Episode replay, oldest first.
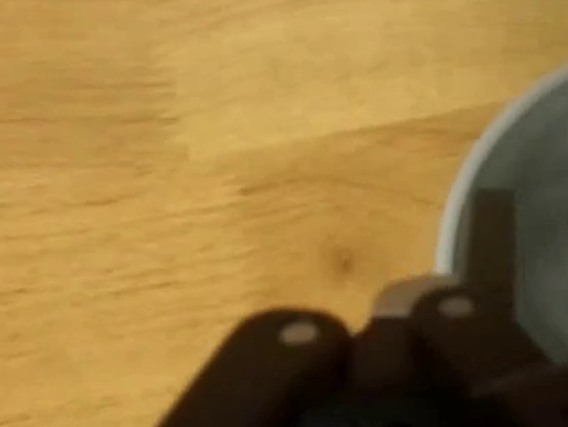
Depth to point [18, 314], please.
about 285 mm

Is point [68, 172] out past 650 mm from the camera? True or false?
false

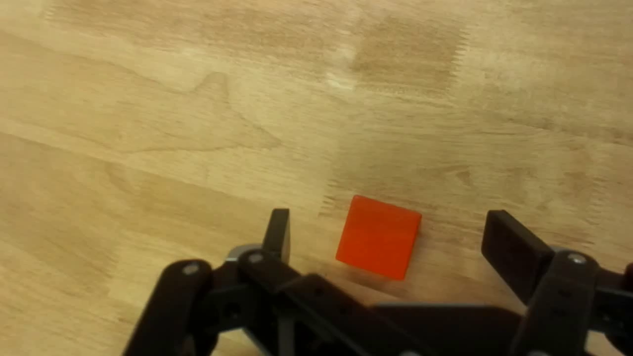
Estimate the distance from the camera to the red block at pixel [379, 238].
about 166 mm

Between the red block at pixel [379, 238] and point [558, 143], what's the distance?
about 109 mm

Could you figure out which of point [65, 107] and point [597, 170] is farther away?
point [65, 107]

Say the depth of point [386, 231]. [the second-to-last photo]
about 247 mm

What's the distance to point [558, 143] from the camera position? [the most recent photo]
about 188 mm

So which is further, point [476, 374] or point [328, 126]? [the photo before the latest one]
point [328, 126]

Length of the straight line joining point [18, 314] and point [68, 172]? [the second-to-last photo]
about 41 mm

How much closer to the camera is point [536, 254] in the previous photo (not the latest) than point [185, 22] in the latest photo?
34 mm

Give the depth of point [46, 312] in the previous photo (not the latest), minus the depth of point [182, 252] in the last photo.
71 mm

